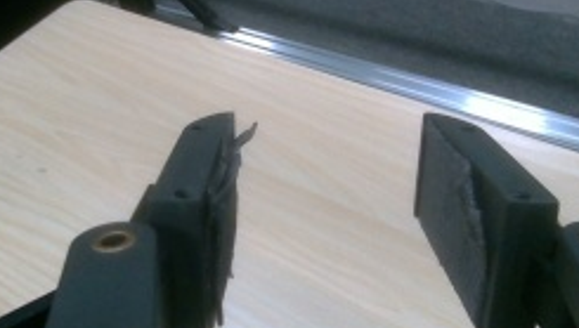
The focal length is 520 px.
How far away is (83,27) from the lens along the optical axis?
55.5cm

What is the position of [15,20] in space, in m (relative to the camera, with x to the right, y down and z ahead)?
(-0.710, -0.373, 1.285)

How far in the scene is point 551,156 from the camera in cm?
38.0

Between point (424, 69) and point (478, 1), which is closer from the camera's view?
point (424, 69)

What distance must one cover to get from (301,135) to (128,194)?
0.476 feet

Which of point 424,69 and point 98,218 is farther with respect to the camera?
point 424,69

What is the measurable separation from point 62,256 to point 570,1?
1489 millimetres

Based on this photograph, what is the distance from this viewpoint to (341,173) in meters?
0.39

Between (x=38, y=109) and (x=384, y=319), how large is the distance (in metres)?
0.36

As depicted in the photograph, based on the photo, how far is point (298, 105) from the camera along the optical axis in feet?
1.46

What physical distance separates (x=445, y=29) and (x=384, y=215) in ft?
3.83

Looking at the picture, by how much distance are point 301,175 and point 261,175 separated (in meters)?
0.03

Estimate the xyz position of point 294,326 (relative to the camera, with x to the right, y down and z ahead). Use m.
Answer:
(0.003, 0.100, 0.328)

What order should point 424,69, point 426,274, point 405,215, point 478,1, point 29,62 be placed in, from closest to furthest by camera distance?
point 426,274 → point 405,215 → point 29,62 → point 424,69 → point 478,1

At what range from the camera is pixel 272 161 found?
409mm

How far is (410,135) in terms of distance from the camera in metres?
0.41

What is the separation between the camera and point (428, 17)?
4.701 feet

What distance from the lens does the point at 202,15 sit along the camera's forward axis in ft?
4.86

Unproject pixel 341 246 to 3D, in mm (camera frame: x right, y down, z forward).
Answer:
(35, 56, 357)

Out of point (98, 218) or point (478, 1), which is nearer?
point (98, 218)

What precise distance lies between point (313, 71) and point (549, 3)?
122.6 centimetres

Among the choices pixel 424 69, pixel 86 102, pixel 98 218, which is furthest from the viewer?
pixel 424 69

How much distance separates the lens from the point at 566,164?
14.76 inches
